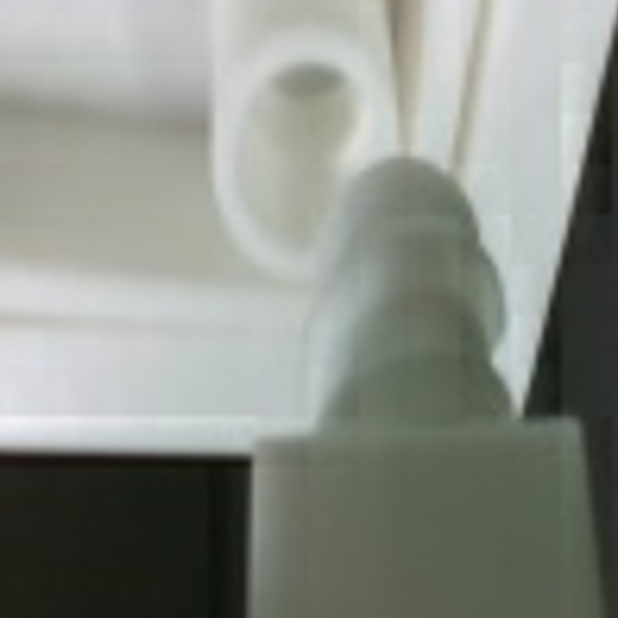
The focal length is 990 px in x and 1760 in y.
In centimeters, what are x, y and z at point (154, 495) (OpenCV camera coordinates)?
(-3.9, 2.6, 25.1)

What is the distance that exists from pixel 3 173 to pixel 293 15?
6.3cm

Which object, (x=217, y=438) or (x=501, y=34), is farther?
(x=217, y=438)

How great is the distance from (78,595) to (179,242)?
97 millimetres

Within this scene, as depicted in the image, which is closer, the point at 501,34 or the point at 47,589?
the point at 501,34

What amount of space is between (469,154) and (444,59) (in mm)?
14

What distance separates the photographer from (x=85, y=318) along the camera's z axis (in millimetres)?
187

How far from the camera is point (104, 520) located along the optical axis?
254 mm

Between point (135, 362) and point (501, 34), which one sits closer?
point (501, 34)

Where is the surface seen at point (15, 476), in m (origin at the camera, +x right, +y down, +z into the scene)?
(-0.071, 0.023, 0.245)

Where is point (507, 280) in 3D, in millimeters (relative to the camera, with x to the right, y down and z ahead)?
(38, -3, 188)

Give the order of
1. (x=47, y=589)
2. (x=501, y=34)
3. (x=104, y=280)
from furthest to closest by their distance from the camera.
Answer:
1. (x=47, y=589)
2. (x=104, y=280)
3. (x=501, y=34)

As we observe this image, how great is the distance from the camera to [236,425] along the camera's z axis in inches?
7.92

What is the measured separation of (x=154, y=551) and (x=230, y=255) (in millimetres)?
84

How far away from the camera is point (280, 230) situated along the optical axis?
0.605 feet

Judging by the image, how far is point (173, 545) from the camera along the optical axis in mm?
260

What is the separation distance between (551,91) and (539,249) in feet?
0.069

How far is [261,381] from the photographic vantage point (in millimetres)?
197

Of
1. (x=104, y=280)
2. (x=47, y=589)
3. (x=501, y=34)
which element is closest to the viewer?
(x=501, y=34)

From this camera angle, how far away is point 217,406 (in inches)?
7.82

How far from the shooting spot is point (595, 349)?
23.9cm

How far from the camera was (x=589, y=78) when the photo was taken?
0.169 meters
